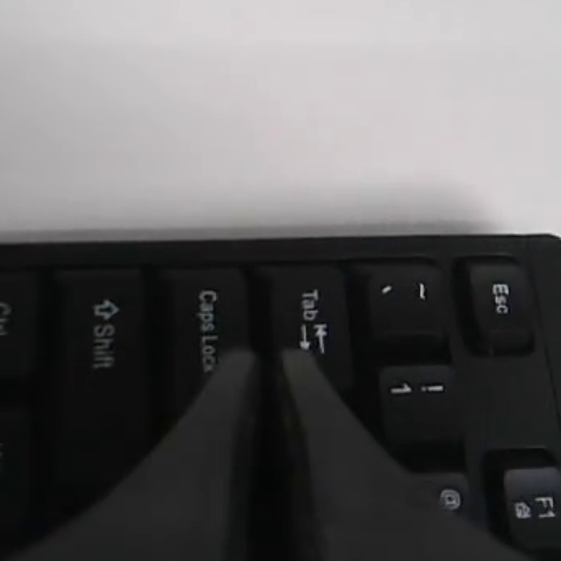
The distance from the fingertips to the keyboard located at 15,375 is 0.05 metres.
